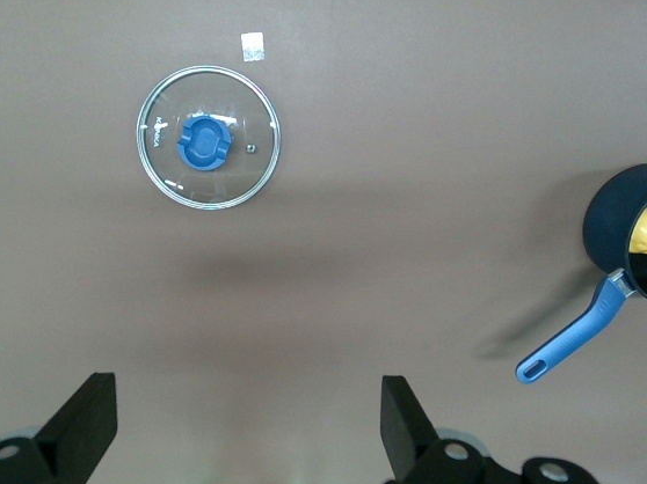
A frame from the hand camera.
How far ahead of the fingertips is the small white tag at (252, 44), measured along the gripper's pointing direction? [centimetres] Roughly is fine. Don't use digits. Thirty-eight centimetres.
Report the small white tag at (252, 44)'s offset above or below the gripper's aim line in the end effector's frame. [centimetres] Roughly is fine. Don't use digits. Up: twenty-three centimetres.
